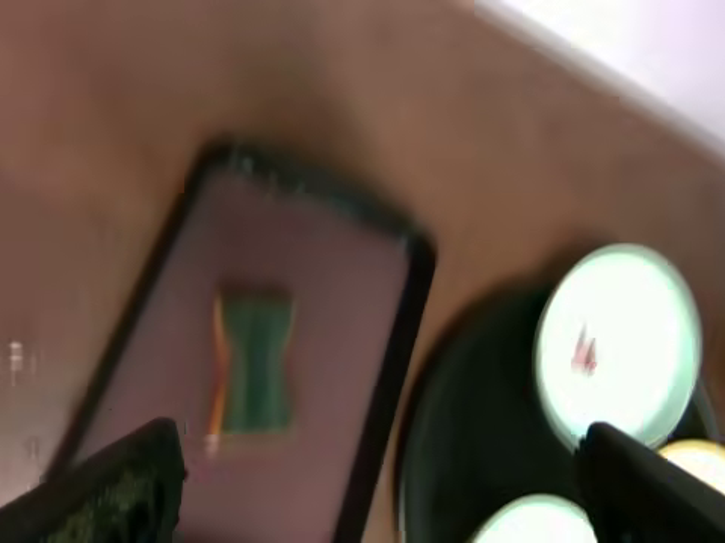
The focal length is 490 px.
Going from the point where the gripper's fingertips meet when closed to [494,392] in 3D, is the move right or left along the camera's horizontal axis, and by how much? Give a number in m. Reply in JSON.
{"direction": "right", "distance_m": 0.108}

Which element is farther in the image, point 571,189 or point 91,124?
point 571,189

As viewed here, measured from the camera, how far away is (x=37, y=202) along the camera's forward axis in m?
0.316

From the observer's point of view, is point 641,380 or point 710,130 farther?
point 710,130

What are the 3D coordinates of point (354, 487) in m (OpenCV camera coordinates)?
(-0.006, 0.156, 0.352)

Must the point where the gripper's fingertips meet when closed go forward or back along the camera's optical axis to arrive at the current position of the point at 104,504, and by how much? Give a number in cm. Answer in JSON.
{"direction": "back", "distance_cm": 2.4}

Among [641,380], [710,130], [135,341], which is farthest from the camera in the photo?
[710,130]

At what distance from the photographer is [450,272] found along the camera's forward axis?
419mm

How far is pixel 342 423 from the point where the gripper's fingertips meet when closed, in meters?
0.274

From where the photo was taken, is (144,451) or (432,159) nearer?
(144,451)

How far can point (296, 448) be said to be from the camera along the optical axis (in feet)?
1.124

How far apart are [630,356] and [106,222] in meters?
0.457

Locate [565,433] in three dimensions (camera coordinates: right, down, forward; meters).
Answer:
(0.178, 0.143, 0.422)

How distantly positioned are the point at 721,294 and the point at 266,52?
1.820ft

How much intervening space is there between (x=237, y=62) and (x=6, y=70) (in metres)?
0.150

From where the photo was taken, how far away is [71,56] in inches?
13.41

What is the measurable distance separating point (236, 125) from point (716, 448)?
53.1cm

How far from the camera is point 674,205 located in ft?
1.795

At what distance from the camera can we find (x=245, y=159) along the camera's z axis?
0.369 meters

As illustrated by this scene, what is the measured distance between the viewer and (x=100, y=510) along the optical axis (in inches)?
2.76

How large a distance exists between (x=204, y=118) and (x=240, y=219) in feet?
0.266

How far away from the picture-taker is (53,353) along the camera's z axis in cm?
30.3

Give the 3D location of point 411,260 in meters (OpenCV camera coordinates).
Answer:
(0.041, -0.009, 0.404)

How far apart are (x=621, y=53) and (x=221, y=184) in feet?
1.510

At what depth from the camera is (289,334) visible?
0.356 metres

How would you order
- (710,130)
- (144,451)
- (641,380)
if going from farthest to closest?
(710,130)
(641,380)
(144,451)

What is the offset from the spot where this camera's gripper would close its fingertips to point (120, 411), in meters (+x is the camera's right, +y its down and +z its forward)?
(-0.153, 0.053, 0.214)
